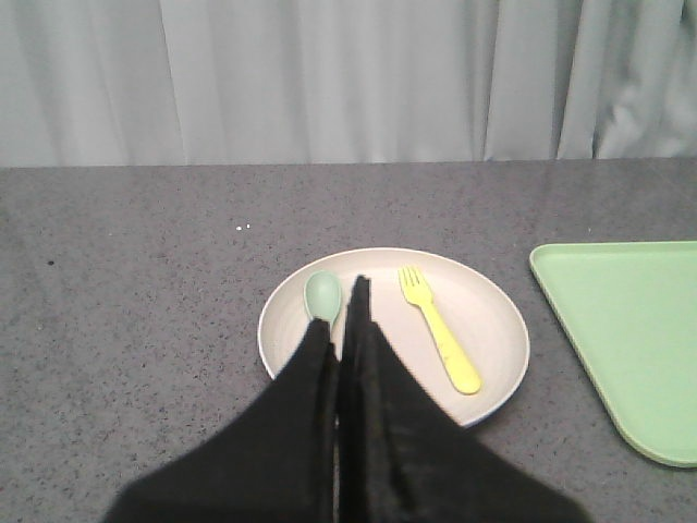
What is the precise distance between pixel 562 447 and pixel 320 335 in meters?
0.342

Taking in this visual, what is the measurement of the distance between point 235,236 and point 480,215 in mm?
296

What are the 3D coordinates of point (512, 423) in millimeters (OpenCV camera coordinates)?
(123, 140, 405)

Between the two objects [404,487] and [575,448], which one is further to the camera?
[575,448]

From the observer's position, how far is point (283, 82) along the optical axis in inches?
28.40

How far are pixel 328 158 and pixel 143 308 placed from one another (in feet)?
1.204

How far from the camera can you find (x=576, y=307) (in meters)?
0.506

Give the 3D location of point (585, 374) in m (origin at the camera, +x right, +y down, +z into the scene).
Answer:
(0.194, 0.113, 0.443)

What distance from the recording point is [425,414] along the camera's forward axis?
82 mm

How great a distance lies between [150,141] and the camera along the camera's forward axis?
76.3 centimetres

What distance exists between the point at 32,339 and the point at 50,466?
14.8 centimetres

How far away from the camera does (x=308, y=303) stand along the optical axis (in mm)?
496

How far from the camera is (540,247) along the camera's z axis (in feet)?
1.864

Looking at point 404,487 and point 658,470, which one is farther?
point 658,470

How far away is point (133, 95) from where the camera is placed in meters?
0.725

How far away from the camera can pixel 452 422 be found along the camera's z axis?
80mm

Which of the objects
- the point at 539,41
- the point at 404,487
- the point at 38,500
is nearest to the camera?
the point at 404,487

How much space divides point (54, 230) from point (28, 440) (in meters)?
0.309

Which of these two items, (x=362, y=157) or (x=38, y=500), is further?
(x=362, y=157)

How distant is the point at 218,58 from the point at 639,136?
0.603 meters

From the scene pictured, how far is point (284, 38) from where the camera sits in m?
0.691

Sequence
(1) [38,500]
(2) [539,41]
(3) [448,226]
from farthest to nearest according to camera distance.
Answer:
(2) [539,41]
(3) [448,226]
(1) [38,500]

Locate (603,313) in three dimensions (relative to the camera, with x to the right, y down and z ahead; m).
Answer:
(0.236, 0.070, 0.498)
